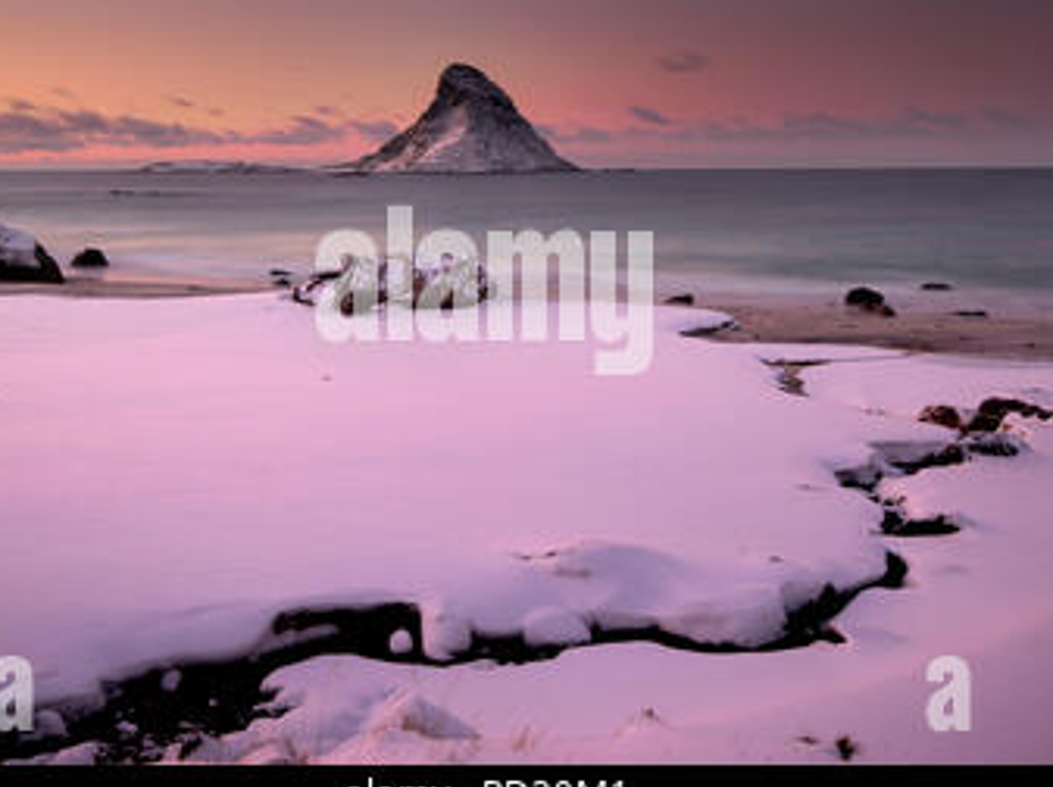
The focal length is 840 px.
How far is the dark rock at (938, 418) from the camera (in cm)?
642.0
